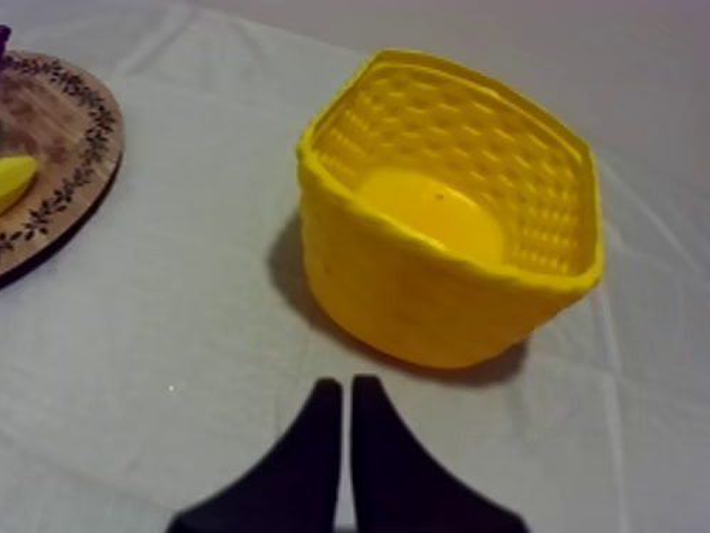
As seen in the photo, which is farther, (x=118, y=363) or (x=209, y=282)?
(x=209, y=282)

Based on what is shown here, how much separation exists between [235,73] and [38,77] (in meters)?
0.190

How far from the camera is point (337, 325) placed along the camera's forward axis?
0.334 metres

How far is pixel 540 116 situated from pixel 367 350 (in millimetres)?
225

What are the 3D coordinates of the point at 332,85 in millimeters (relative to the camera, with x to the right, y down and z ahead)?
(-23, -181, 533)

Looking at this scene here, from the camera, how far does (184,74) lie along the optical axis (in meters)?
0.477

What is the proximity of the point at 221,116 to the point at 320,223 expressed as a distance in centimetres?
21.6

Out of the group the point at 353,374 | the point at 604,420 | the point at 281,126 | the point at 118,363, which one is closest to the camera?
the point at 118,363

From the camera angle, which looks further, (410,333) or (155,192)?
(155,192)

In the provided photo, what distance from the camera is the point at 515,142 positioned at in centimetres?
41.6

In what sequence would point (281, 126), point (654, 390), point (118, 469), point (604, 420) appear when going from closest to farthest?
1. point (118, 469)
2. point (604, 420)
3. point (654, 390)
4. point (281, 126)

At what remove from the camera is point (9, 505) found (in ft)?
0.665

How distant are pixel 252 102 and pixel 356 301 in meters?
0.256

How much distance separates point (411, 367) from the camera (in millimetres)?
329

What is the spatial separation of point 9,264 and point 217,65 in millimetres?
303

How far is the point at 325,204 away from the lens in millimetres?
269

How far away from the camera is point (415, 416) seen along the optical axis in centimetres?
30.6

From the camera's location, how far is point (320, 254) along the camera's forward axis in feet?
0.987

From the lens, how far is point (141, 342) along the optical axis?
0.939 feet

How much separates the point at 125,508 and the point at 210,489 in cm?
4.3

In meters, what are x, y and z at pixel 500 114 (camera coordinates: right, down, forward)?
(0.114, -0.119, 0.410)

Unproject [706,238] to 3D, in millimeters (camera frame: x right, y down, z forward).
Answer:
(419, -34, 561)

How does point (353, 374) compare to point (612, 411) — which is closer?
point (353, 374)
